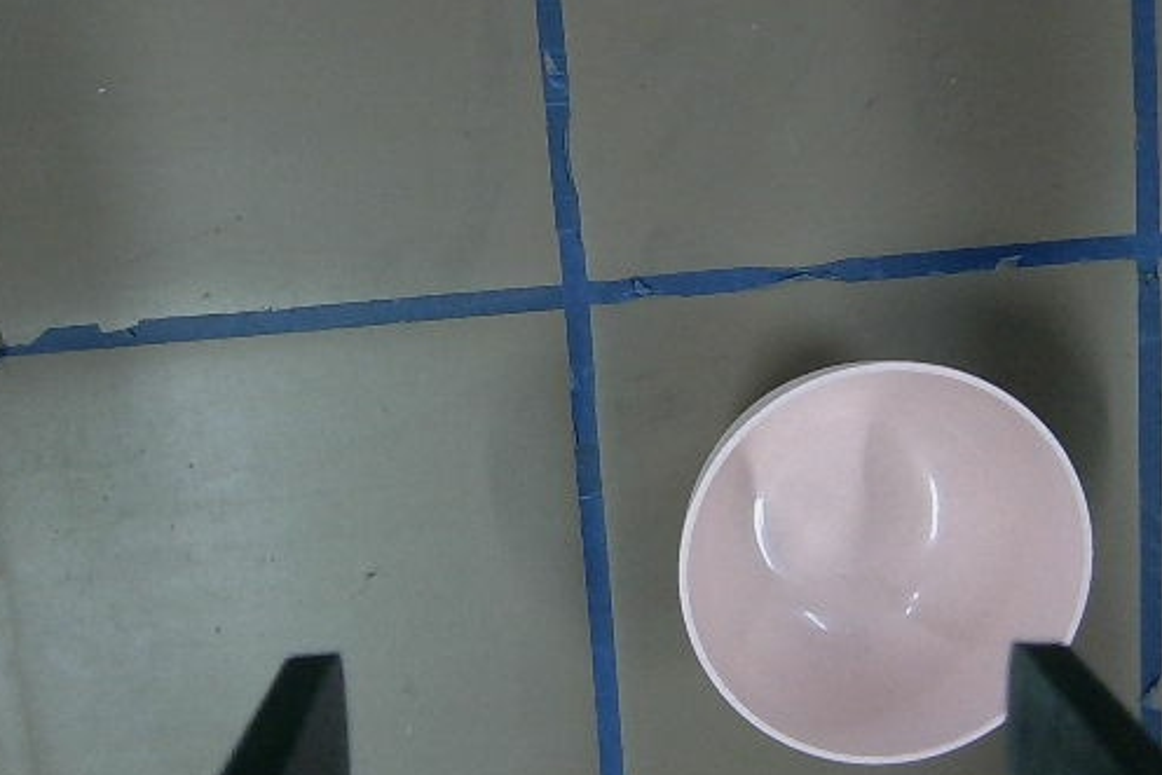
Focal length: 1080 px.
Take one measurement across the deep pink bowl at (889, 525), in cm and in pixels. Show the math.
Real size ≈ 14.7 cm
Edge pixels: (885, 364), (885, 762)
Size in pixels = 762 - 364 = 398 px
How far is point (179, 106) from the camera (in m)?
0.420
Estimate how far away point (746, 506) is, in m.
0.445
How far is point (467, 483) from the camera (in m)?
0.444
